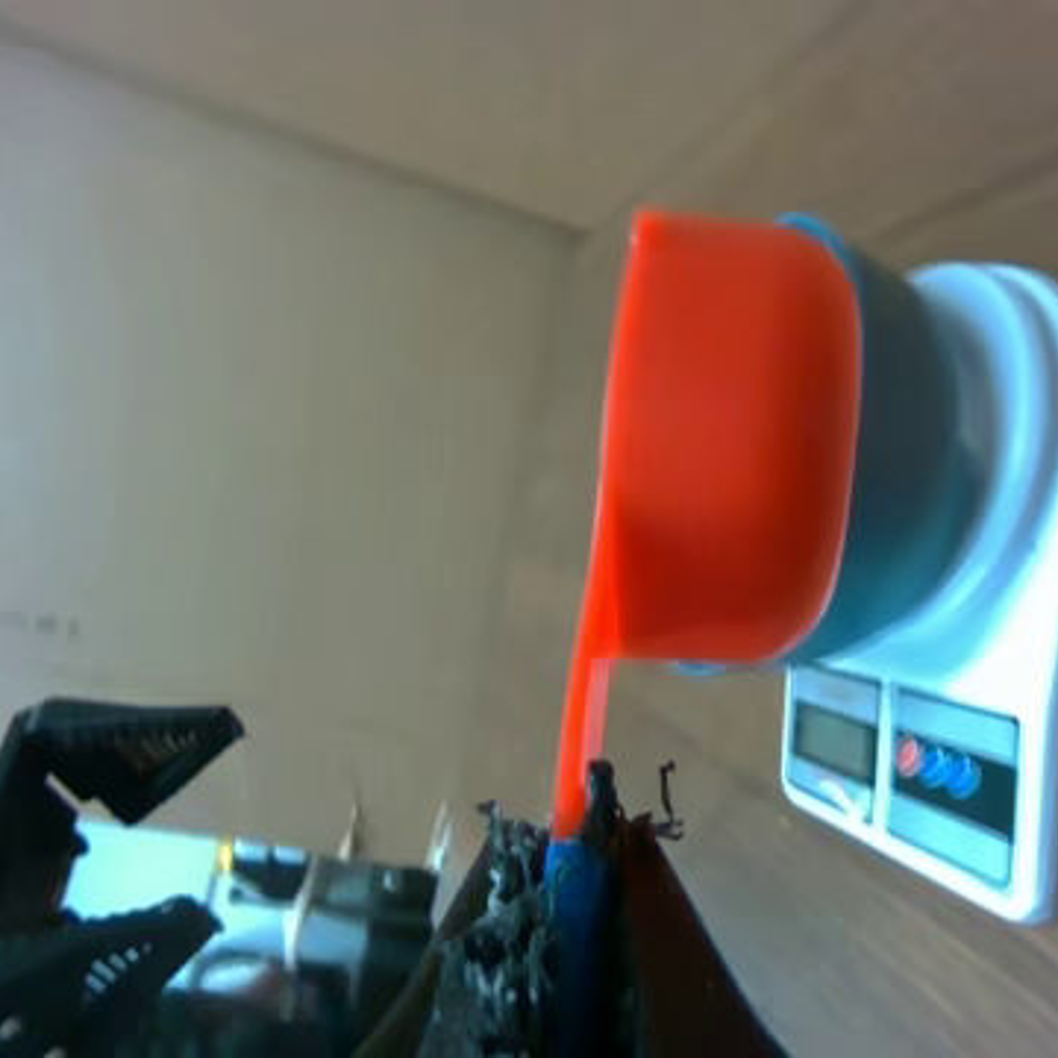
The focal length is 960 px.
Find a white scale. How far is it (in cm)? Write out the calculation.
Position in the image: (933, 718)
Edges: (910, 868), (1006, 265)
Size in pixels = sqrt((1006 - 910)^2 + (868 - 265)^2) = 611 px
True size: about 21.4 cm
Depth = focal length * true size / size in pixels = 960 * 21.4 / 611 = 33.6 cm
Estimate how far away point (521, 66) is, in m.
0.761
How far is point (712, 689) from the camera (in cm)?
54.1
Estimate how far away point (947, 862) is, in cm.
31.8
